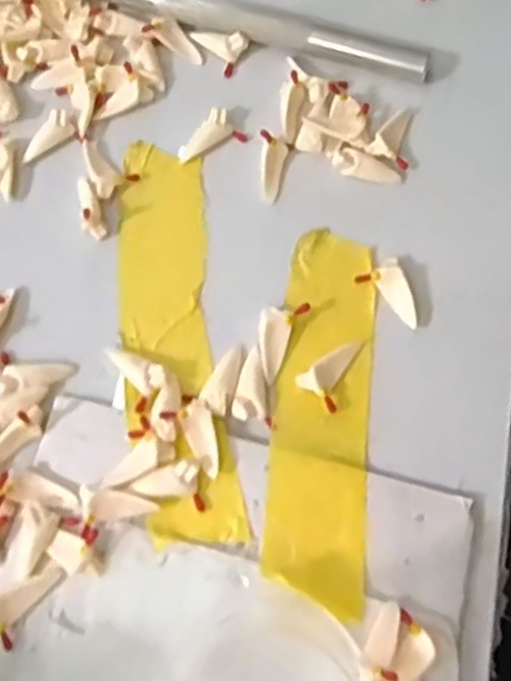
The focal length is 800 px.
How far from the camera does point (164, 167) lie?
190 millimetres

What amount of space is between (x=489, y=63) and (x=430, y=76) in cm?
1.5

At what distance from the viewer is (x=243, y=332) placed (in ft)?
0.58

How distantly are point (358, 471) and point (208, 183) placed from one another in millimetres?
75

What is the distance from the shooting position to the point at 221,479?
0.17 meters

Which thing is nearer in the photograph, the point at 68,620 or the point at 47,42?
the point at 68,620

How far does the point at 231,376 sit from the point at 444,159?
0.07m

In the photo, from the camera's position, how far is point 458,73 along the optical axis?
19.7cm

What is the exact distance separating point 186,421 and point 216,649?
1.70 inches

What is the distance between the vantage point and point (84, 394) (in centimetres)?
17.4

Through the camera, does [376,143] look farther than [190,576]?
Yes

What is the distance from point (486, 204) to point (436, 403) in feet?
0.16

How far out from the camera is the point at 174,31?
0.648 feet

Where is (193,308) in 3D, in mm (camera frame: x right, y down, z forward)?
(-14, -7, 179)

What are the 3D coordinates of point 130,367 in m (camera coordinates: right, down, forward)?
(-0.027, 0.006, 0.172)

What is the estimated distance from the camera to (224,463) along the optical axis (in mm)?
167

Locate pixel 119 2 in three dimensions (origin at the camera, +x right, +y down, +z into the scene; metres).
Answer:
(-0.035, -0.087, 0.200)

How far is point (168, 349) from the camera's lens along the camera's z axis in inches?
6.98

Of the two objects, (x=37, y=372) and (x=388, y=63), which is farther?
(x=388, y=63)

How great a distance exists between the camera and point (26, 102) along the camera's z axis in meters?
0.20
